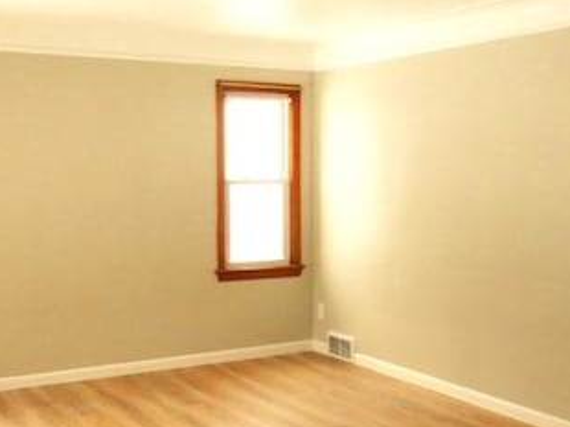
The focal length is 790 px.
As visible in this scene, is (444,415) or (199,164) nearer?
(444,415)

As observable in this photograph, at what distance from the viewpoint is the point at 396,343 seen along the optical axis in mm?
5718

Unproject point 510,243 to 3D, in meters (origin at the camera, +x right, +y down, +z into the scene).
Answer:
(1.36, 0.19, 4.81)

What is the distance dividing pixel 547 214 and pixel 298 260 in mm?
2387

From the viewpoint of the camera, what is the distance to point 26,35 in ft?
17.3

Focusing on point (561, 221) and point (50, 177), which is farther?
point (50, 177)

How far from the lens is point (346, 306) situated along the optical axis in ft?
20.5

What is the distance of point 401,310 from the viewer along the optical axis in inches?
223

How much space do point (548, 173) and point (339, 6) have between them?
1567mm

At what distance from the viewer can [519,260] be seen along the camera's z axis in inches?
187

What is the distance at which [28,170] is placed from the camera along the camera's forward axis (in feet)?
17.5

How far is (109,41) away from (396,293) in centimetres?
272

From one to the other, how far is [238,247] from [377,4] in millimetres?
2391

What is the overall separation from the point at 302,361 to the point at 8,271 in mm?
2344

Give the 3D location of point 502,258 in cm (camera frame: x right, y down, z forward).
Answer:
(133, 28, 487)

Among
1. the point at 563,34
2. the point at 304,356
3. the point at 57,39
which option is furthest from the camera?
the point at 304,356

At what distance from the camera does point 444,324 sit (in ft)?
17.4

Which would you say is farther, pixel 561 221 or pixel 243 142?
pixel 243 142

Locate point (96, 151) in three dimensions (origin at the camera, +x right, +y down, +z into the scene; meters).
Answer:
(-1.34, -0.44, 5.58)

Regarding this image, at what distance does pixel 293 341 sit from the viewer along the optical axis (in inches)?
256

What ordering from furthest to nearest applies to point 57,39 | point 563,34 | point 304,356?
1. point 304,356
2. point 57,39
3. point 563,34

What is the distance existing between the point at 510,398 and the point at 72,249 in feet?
10.1

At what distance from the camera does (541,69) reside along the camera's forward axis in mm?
4581
